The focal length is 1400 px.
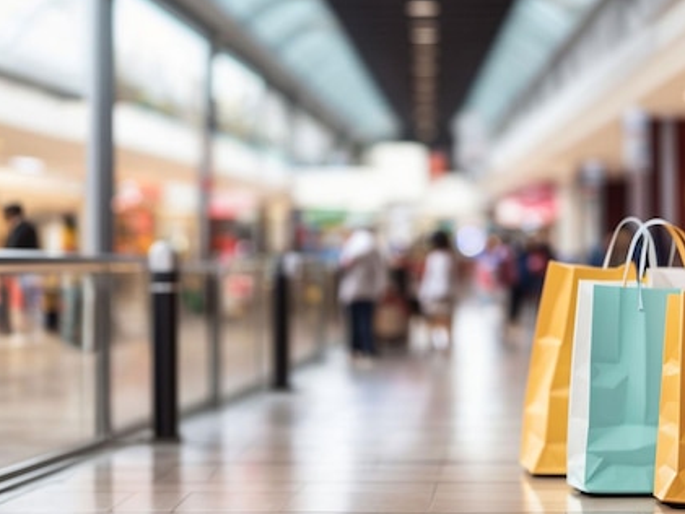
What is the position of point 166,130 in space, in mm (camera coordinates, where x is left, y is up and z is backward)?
(2287, 1642, -18278)

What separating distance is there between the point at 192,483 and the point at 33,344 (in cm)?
222

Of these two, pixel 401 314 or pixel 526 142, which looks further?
pixel 526 142

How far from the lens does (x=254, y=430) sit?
10.3 m

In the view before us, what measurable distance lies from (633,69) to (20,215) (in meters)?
9.42

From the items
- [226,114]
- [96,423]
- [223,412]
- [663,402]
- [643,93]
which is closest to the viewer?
[663,402]

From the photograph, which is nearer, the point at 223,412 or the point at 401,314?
the point at 223,412

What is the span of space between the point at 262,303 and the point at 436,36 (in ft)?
26.0

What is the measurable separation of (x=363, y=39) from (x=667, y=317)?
15290 millimetres

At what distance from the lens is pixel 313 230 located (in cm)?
3695

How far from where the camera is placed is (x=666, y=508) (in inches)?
259

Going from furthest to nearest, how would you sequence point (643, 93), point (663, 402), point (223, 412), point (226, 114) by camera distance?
point (226, 114)
point (643, 93)
point (223, 412)
point (663, 402)

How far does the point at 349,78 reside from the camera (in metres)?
32.0

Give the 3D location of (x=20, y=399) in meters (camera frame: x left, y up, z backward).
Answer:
(2.05, -0.91, -8.96)

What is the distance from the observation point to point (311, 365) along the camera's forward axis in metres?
17.3

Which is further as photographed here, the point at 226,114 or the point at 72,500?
the point at 226,114

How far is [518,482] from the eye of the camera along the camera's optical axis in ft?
24.7

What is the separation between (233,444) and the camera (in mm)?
9444

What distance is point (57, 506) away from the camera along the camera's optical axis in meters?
6.98

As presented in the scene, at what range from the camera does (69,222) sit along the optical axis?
12.4m

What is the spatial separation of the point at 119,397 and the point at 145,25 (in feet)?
22.2

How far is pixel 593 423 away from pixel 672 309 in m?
0.70

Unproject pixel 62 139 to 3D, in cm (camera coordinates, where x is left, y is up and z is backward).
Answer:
(242, 102, -1218)
